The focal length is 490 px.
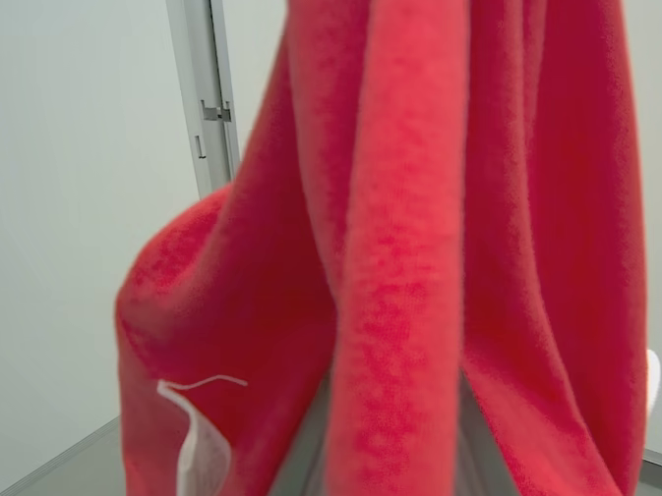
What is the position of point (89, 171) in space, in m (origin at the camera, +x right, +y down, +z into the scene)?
(-0.309, -0.098, 0.652)

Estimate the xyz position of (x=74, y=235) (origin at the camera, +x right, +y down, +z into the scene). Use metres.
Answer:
(-0.329, -0.016, 0.654)

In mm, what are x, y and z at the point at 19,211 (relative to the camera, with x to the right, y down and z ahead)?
(-362, -42, 594)

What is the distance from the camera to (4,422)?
2.054ft

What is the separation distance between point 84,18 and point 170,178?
232 mm

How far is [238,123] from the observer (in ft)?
2.83

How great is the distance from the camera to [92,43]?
2.044 feet

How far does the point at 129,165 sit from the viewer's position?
69.5cm

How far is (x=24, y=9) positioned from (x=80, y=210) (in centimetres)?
23.6

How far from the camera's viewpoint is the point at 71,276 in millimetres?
660

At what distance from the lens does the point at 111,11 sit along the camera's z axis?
63.2 cm

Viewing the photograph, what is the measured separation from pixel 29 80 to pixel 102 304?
301mm

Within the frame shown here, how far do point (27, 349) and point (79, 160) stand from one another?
246mm

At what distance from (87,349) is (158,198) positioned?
234 mm

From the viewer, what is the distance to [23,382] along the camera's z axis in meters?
0.64

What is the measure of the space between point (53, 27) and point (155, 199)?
249 mm

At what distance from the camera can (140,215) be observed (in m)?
0.72

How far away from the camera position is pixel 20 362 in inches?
24.76
